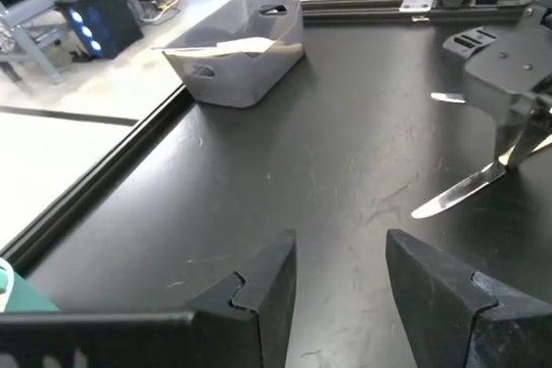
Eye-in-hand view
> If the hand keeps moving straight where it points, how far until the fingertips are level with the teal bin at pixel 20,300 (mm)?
104 millimetres.
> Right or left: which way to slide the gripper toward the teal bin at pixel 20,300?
Left.
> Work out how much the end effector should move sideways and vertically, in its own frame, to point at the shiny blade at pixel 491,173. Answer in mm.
Right: 162 millimetres, down: 41 millimetres.
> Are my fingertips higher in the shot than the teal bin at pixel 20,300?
Yes.
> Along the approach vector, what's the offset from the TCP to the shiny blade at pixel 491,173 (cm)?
21 centimetres.
